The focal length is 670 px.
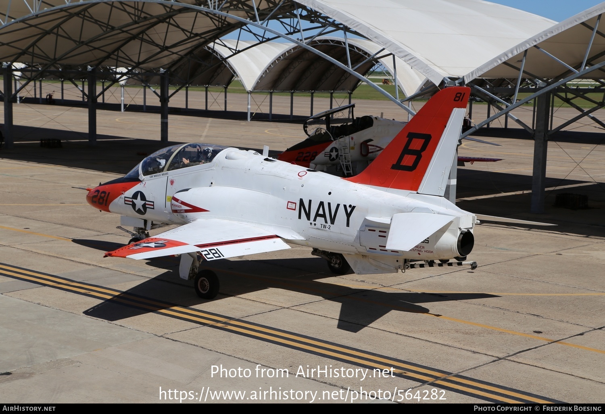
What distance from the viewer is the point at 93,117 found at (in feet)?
147

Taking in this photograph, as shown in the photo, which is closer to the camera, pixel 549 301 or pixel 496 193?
pixel 549 301

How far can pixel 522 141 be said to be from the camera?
5538cm

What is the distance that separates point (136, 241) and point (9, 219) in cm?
703

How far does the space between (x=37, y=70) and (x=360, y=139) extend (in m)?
27.1

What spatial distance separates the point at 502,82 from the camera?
195 feet

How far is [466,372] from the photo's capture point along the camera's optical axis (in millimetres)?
10391

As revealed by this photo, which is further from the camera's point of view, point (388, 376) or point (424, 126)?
point (424, 126)

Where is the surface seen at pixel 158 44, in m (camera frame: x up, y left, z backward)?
(10.71, 9.47, -43.78)

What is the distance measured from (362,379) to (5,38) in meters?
36.4

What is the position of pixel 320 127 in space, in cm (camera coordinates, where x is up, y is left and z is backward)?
(335, -74, -2814)

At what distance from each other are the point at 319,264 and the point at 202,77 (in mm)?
63455

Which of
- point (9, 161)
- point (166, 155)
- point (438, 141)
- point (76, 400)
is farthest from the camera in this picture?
point (9, 161)

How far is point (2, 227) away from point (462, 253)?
14590 millimetres

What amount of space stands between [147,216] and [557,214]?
16217mm

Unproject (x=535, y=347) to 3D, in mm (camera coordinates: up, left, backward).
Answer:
(-2447, -4066, -11609)

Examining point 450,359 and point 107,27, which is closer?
point 450,359

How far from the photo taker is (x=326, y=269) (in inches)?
664

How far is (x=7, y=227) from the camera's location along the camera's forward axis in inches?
807

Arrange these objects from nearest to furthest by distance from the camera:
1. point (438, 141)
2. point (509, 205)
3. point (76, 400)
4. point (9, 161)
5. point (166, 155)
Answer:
point (76, 400) → point (438, 141) → point (166, 155) → point (509, 205) → point (9, 161)

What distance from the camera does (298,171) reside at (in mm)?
14672

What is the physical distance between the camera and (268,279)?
625 inches

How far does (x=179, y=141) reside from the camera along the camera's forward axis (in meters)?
47.5
